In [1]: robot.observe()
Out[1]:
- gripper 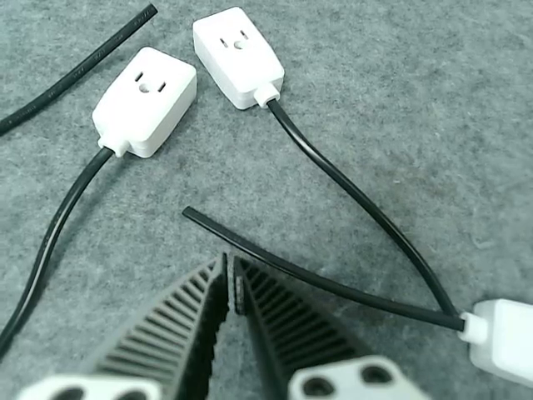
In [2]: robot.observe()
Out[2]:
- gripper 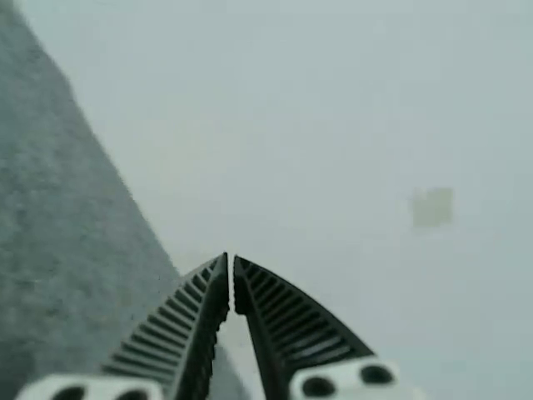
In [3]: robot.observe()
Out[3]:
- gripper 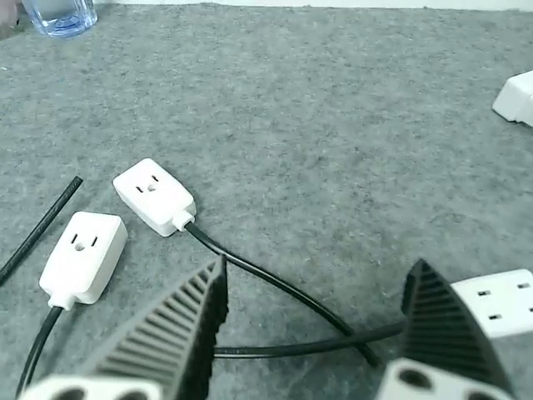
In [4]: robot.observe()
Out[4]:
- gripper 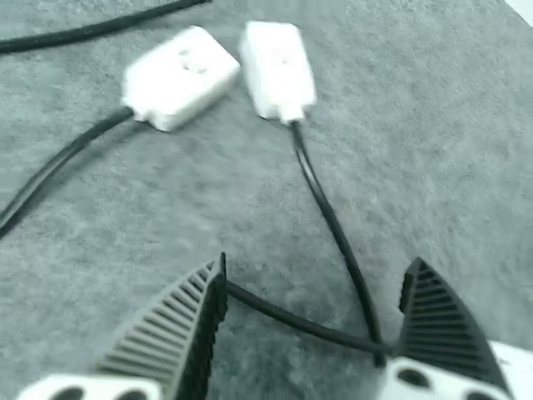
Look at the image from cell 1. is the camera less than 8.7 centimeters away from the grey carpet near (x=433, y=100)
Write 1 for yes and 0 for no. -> 0
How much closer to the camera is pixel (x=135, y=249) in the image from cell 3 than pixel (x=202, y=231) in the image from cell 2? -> 25.1 centimeters
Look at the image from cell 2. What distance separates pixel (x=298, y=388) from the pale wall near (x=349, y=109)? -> approx. 38.3 centimeters
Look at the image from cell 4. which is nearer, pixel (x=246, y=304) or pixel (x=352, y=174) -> pixel (x=246, y=304)
